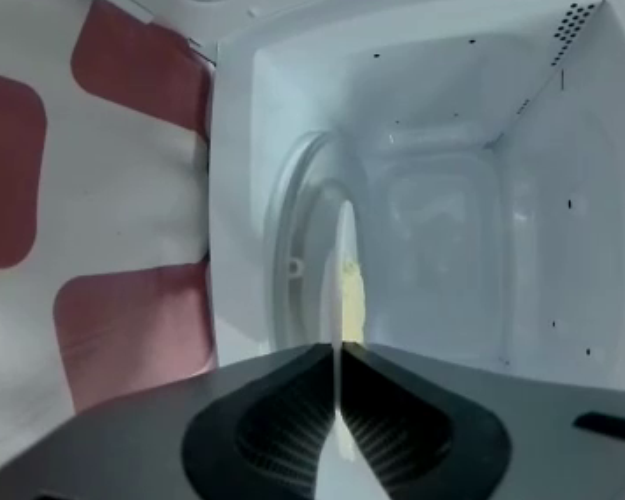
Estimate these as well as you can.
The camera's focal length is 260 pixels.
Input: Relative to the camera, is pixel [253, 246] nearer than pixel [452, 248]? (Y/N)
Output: Y
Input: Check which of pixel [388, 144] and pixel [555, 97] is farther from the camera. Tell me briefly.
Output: Out of pixel [388, 144] and pixel [555, 97], the one further from the camera is pixel [388, 144].
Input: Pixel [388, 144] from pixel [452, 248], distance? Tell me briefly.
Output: From pixel [388, 144] to pixel [452, 248] it is 6.1 inches.
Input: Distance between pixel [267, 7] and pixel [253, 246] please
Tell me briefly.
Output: The Euclidean distance from pixel [267, 7] to pixel [253, 246] measures 4.4 inches.
